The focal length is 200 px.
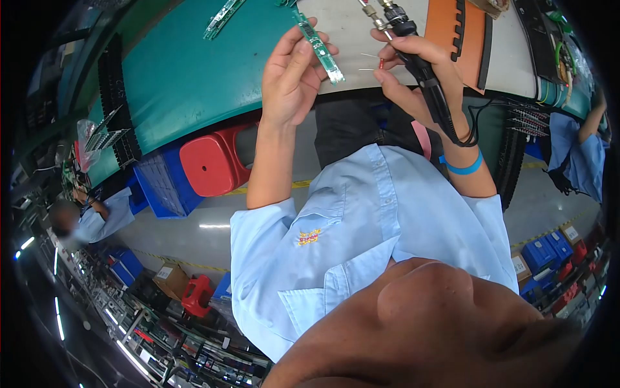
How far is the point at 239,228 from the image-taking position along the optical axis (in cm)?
34.5

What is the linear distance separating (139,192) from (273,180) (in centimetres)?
136.3

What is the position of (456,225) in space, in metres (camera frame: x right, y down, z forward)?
(0.209, 0.050, 0.237)

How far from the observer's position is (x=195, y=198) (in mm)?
1089

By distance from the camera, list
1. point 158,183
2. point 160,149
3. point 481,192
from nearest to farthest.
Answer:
1. point 481,192
2. point 160,149
3. point 158,183

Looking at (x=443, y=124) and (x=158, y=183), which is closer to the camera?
(x=443, y=124)

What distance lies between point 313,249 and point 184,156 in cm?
75.2

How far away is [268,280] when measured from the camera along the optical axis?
0.792 ft

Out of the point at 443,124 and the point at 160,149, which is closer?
the point at 443,124

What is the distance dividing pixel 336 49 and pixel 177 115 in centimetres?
34.0

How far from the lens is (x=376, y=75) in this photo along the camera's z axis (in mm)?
179

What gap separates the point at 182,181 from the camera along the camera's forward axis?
3.327ft

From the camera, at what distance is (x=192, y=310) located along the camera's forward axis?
1.619 meters

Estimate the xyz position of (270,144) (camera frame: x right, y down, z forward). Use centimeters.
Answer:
(-6.6, -6.9, 28.0)

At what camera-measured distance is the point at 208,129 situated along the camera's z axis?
808 mm

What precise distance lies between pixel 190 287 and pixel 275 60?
8.398 ft

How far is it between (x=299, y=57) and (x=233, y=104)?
0.555ft

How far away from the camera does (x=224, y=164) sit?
0.732m

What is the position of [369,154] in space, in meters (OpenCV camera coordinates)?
(0.111, -0.077, 0.399)

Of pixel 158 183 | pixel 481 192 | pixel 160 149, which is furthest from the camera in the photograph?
pixel 158 183

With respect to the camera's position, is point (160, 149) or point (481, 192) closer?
point (481, 192)

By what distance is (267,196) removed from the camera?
1.176ft

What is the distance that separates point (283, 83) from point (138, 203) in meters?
1.608
